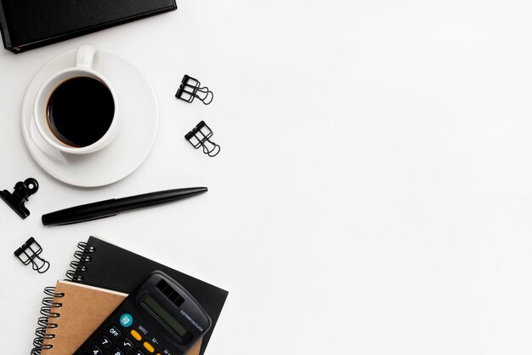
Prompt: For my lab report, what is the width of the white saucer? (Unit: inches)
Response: 4.4 in

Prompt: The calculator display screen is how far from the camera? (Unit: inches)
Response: 26.7 in

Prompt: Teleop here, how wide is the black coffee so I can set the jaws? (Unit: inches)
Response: 2.2 in

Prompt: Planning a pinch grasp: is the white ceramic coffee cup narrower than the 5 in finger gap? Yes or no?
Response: yes

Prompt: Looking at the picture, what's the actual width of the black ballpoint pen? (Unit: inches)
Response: 0.5 in

